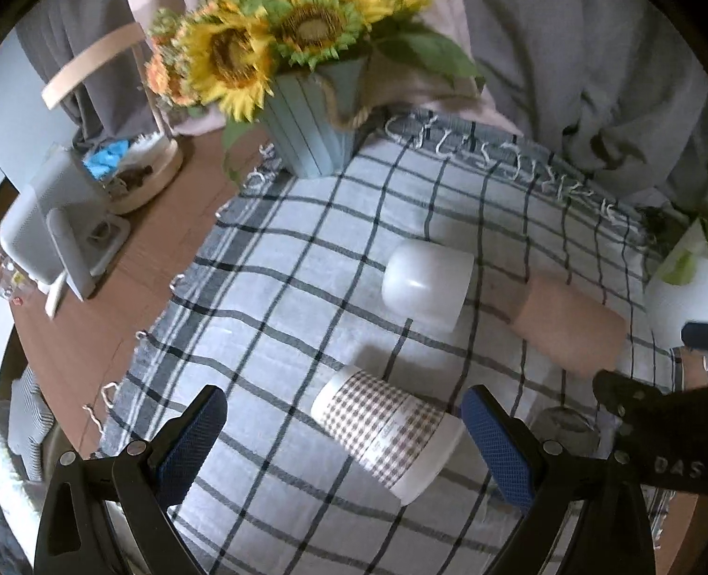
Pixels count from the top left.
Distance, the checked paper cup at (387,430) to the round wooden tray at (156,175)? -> 48.0 cm
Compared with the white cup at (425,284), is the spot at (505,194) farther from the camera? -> yes
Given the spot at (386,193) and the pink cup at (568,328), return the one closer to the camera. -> the pink cup at (568,328)
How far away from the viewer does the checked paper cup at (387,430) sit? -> 15.9 cm
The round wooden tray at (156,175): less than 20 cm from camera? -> no
